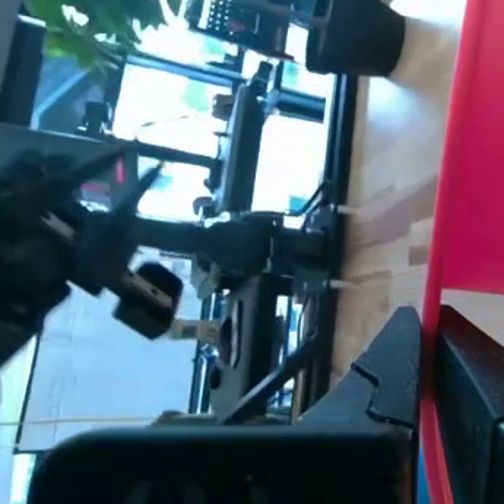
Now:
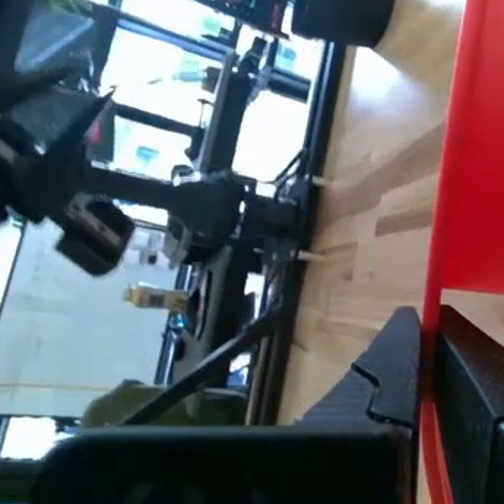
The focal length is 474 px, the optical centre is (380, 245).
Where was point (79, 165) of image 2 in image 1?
[130, 233]
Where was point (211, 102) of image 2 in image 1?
[227, 135]
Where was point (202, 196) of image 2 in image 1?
[232, 235]
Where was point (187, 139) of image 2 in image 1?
[206, 170]
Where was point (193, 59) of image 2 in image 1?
[200, 86]
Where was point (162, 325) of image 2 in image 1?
[192, 349]
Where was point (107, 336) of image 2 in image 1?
[140, 366]
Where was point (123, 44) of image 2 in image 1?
[133, 80]
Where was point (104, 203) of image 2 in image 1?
[152, 265]
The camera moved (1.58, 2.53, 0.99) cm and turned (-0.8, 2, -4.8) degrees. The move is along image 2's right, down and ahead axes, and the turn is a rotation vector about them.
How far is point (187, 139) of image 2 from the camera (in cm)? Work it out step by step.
Same point in image 1: (206, 170)
Lens distortion: small
Without the rotation = (206, 170) rotated by (0.8, -2, 4.8) degrees = (194, 147)
Shift in y = 147 - 139 = 8 px, too small to triangulate
Depth: about 149.9 cm
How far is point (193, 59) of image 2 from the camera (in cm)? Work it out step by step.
Same point in image 1: (200, 86)
Lens distortion: small
Without the rotation = (200, 86) rotated by (0.8, -2, 4.8) degrees = (194, 61)
Shift in y = 61 - 59 = 2 px, too small to triangulate
Depth: about 354.3 cm
